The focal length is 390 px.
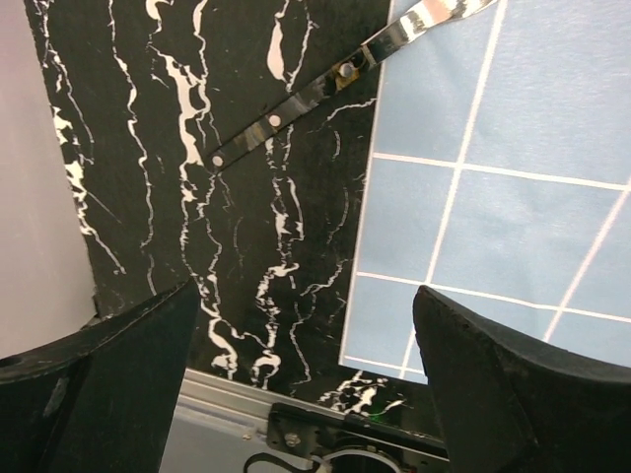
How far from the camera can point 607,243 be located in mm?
208

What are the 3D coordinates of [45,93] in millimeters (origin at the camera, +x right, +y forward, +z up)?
(-166, 241, 92)

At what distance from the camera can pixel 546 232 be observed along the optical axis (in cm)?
21.3

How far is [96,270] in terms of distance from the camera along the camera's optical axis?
32.2cm

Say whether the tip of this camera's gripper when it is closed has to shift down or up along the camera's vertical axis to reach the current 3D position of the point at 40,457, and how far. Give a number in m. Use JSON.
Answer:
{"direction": "down", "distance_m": 0.019}

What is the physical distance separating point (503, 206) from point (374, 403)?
205mm

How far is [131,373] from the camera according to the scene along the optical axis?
94mm

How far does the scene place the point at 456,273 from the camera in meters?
0.241

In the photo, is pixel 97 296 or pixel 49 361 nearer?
pixel 49 361

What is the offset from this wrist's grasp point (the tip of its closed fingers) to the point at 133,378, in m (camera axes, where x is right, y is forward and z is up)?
(-0.041, -0.055, -0.016)

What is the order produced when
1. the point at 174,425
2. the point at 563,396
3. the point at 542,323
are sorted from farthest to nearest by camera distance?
the point at 174,425 > the point at 542,323 > the point at 563,396

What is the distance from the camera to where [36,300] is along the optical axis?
32.1cm

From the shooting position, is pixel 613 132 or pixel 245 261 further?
pixel 245 261

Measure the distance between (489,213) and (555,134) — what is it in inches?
1.99

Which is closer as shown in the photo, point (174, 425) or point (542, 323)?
point (542, 323)

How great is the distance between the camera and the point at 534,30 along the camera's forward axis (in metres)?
0.166

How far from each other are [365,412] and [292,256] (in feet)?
0.564

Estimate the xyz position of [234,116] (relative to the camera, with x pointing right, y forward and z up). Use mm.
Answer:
(-42, 220, 70)

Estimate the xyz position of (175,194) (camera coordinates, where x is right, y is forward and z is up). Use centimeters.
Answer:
(-8.9, 26.0, 3.0)

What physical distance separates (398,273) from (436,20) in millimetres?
145

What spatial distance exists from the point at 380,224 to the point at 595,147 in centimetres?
11.4

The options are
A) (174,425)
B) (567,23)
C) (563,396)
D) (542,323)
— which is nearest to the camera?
(563,396)

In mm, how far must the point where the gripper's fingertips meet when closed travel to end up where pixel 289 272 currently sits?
125

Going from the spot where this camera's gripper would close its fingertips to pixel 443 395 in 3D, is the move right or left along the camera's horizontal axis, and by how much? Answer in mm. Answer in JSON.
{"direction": "right", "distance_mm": 42}

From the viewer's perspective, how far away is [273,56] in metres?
0.198

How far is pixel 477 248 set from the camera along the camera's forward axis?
229mm

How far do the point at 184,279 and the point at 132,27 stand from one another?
17.5 centimetres
